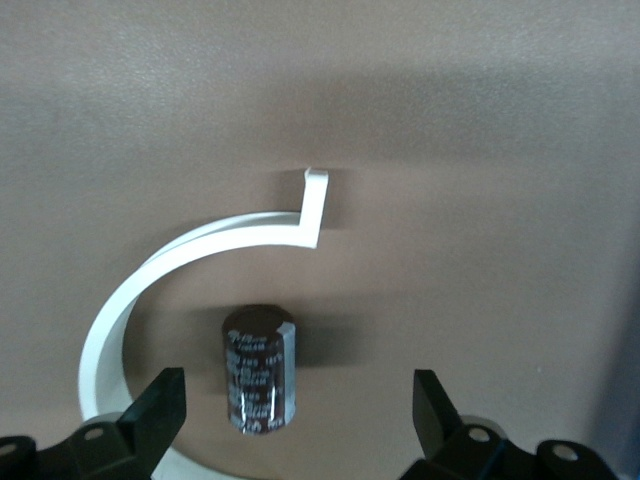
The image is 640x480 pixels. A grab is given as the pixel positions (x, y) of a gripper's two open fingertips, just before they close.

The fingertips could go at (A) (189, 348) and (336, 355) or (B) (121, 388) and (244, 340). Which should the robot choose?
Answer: A

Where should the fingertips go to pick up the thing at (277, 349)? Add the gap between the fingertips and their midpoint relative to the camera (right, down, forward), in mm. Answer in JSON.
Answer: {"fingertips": [[206, 356], [319, 355]], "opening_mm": 51, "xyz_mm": [-27, 50, 174]}

